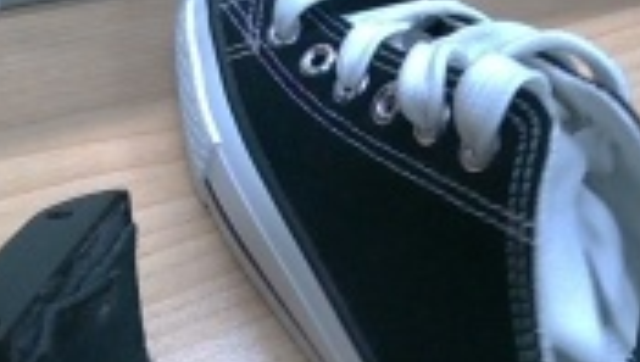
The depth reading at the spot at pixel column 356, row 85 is 18.8 cm.
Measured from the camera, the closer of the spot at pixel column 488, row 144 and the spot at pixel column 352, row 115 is the spot at pixel column 488, row 144.
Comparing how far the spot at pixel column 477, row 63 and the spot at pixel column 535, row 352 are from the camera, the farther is the spot at pixel column 477, row 63.
